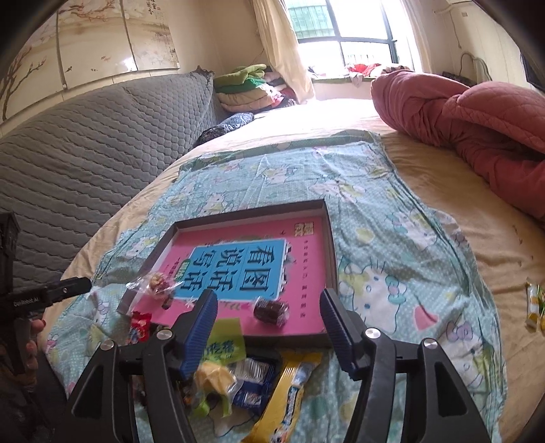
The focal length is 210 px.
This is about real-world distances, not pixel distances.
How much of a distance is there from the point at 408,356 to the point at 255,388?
0.140 m

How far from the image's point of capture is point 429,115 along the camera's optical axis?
428mm

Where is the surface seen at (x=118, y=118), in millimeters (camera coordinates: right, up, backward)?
(-687, 547, -639)

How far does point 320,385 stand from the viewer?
0.151 m

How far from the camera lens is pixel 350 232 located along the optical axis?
0.981ft

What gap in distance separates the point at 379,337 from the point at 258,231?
0.967 feet

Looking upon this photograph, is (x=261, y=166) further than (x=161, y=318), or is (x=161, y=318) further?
(x=261, y=166)

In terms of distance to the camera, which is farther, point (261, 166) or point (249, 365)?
point (261, 166)

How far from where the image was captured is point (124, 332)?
0.234 m

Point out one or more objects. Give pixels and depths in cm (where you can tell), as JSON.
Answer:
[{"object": "green packet", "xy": [225, 344], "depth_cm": 17.4}, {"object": "blue-white packet", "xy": [252, 382], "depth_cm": 15.4}, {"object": "yellow packet", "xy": [286, 392], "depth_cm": 13.6}, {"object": "dark candy", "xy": [271, 310], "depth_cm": 19.8}, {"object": "yellow-green snack", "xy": [535, 307]}]

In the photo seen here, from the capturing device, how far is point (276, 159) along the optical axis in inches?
22.85

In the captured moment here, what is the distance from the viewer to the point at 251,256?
308mm

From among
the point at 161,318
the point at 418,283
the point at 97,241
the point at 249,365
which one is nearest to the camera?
the point at 249,365

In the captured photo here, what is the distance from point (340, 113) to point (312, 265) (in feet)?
3.344

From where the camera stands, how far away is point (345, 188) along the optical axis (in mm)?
396

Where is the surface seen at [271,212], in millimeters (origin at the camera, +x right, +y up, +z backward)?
(2, 46, -358)

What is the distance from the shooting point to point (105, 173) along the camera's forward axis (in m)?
0.605

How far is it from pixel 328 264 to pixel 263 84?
1.913m
